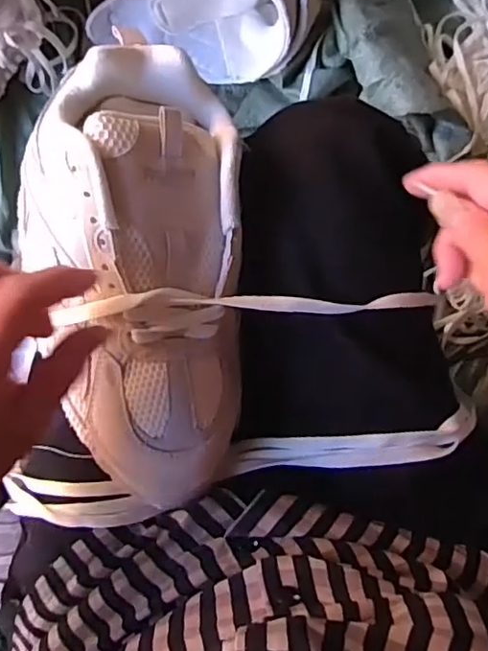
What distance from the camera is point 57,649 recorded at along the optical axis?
0.348 m

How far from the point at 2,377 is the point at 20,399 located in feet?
0.061

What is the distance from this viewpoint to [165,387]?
0.325 m

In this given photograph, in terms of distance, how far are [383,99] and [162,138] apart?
428 millimetres

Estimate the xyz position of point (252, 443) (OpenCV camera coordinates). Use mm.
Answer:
(6, 78, 389)

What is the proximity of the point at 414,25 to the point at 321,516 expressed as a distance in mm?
641

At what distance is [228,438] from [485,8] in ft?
2.289

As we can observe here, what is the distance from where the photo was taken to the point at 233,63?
0.740m

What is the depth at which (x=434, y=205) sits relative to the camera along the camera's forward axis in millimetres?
320

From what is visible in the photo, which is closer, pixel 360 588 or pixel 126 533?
pixel 360 588

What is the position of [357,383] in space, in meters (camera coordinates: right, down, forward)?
(0.068, 0.035, 0.348)

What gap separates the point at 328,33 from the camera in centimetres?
71.4

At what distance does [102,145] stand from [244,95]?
1.691 ft

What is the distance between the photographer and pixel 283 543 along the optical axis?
1.095 feet

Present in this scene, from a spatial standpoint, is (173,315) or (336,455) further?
(336,455)

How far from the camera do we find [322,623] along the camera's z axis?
0.246 metres

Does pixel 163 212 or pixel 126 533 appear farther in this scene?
pixel 126 533

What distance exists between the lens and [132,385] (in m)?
0.328

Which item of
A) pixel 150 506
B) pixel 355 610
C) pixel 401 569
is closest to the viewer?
pixel 355 610

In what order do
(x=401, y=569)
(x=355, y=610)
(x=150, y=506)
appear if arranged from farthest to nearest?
(x=150, y=506) > (x=401, y=569) > (x=355, y=610)

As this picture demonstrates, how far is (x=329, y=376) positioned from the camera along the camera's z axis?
353 mm

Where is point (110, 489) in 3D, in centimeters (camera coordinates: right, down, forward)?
(-8.1, 10.0, 35.9)

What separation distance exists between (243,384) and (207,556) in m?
0.106
